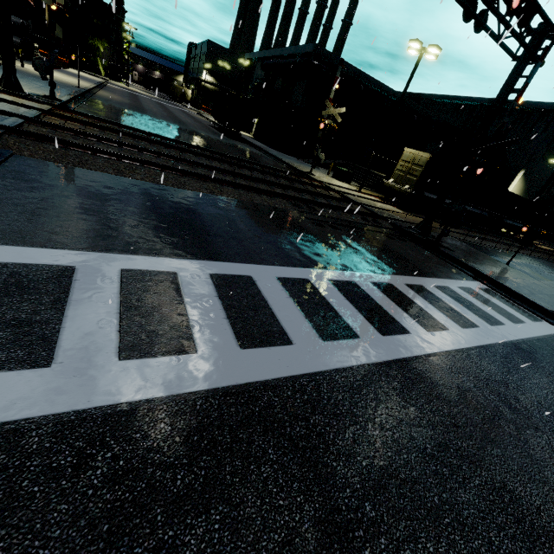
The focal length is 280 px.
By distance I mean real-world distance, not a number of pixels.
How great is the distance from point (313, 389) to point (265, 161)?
71.8 feet

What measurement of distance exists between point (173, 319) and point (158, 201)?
4749 millimetres

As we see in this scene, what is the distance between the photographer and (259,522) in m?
2.14

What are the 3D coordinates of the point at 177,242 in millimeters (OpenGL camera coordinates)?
(-2039, 697, -5648)

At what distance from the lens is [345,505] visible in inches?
96.2

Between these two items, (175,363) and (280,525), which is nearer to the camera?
(280,525)

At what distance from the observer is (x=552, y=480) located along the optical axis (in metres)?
3.42

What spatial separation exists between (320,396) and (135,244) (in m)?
4.10

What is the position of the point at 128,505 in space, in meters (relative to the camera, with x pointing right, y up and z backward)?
(-1.07, -1.64, -1.99)

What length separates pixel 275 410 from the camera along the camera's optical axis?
303cm

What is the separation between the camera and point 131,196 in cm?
702

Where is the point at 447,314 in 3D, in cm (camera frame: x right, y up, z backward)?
(428, -94, -694)

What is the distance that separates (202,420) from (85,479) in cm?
95

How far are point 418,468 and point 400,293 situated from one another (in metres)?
4.81

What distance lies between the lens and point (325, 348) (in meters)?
4.23

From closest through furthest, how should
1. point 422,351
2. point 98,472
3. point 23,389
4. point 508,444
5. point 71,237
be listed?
1. point 98,472
2. point 23,389
3. point 508,444
4. point 71,237
5. point 422,351

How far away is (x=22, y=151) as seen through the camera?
23.1 ft

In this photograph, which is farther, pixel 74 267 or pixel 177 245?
pixel 177 245

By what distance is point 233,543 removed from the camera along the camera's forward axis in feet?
6.54

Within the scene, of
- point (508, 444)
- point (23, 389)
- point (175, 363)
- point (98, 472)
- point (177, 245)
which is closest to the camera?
point (98, 472)

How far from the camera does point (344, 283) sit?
656 cm

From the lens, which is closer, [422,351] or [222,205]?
[422,351]

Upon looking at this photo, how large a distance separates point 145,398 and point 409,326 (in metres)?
5.02
